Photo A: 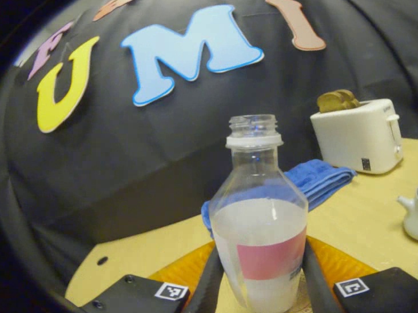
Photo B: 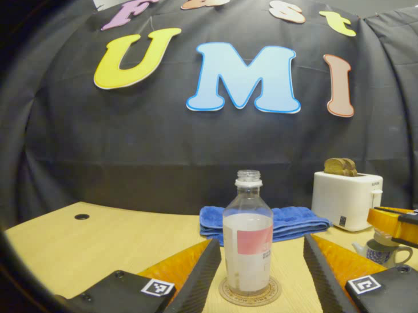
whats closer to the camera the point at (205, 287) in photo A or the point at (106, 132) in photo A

The point at (205, 287) in photo A

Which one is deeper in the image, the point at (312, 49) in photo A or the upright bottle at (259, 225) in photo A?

The point at (312, 49) in photo A

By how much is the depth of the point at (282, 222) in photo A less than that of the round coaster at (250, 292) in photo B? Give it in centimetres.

7.9 cm

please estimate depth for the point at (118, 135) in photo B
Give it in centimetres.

About 52.7 cm

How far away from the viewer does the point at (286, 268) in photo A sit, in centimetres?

About 8.7 cm

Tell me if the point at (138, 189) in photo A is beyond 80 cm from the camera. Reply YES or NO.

NO

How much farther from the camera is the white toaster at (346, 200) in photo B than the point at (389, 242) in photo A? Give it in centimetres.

19.5 cm

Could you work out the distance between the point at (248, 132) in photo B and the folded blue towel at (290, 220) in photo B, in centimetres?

About 28.1 cm

